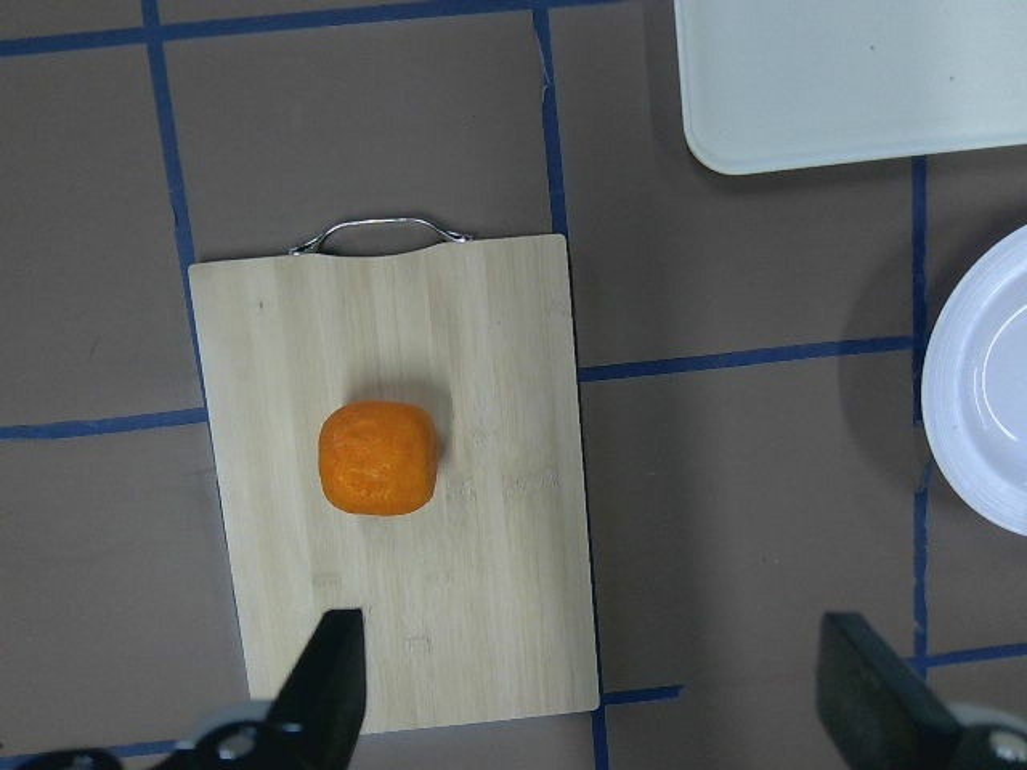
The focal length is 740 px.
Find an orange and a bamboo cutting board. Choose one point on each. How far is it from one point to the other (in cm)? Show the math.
Orange: pixel (376, 445), depth ~ 42.4 cm
Bamboo cutting board: pixel (472, 586), depth ~ 50.3 cm
Gap in the image plane ~ 11.3 cm
Depth gap = 50.3 - 42.4 = 7.9 cm
Straight-line distance = sqrt(gap in the image plane**2 + depth gap**2) = sqrt(11.3**2 + 7.9**2) = 13.8 cm
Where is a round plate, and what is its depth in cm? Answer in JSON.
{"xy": [974, 368], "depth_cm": 49.3}
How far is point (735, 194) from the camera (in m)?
0.486
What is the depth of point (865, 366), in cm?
50.8
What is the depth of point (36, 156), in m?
0.462
